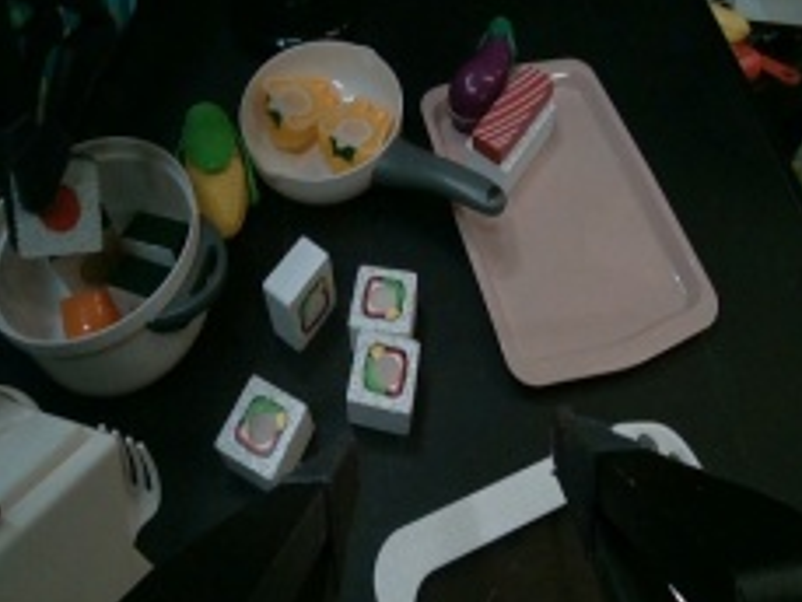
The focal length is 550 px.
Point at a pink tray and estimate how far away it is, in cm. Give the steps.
Pixel: (600, 225)
Edge pixels: (465, 251), (657, 183)
Size in the image = √((657 - 465)² + (251 - 183)²) = 204 px
Actual size ≈ 16.1 cm
Depth = focal length × actual size / size in the image = 550 × 16.1 / 204 = 43.4 cm
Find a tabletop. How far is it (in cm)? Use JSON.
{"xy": [751, 348], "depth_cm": 38.9}
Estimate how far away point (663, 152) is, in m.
0.461
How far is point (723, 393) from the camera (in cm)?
37.3
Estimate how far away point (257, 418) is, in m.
0.327
